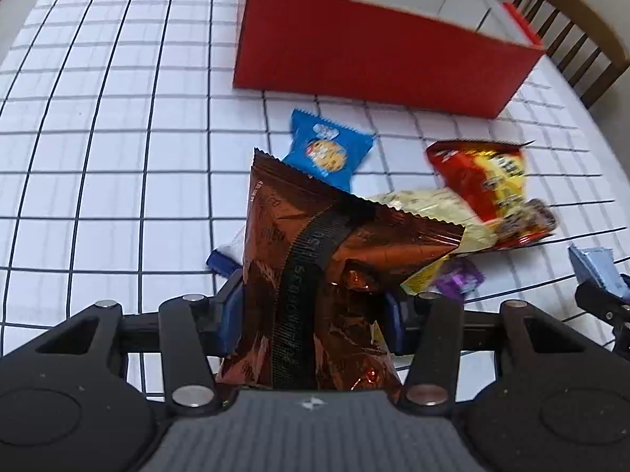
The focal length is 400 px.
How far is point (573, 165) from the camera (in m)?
0.407
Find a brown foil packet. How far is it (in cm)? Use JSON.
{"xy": [322, 250], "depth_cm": 12.0}
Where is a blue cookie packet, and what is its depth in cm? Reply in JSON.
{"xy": [328, 151], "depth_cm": 27.6}
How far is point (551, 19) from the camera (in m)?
0.921
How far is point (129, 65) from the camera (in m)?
0.327
